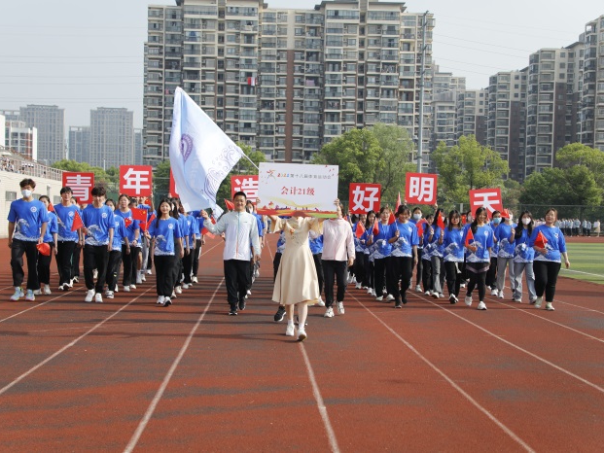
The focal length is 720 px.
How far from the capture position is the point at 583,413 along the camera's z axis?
5935mm

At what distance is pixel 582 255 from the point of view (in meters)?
33.3

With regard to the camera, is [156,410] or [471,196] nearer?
[156,410]

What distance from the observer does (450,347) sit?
879 cm

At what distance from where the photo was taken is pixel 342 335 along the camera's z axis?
9384 millimetres

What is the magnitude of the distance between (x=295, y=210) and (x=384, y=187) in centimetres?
5674

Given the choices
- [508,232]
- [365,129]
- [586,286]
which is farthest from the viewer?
[365,129]

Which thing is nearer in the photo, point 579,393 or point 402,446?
point 402,446

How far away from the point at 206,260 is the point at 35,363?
17.3 m

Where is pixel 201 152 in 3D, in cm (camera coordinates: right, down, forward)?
(-148, -110, 1065)

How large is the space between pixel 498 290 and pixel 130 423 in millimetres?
11208

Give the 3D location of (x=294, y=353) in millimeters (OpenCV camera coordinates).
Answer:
(-87, 1422, 8070)

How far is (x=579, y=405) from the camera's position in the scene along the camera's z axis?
6186mm

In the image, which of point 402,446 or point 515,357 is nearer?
point 402,446

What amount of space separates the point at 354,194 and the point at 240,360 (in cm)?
931

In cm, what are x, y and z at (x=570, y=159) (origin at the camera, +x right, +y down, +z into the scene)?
(2520, -626, 6803)

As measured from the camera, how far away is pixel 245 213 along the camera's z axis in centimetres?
1080

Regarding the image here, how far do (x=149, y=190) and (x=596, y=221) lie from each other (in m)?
43.7

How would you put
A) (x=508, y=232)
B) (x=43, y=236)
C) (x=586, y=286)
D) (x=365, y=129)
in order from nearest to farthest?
(x=43, y=236) < (x=508, y=232) < (x=586, y=286) < (x=365, y=129)

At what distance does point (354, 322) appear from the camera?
35.0ft

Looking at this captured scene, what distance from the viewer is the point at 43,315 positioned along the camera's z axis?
1028 cm

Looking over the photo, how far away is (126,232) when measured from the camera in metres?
13.4

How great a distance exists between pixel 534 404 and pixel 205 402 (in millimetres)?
2778
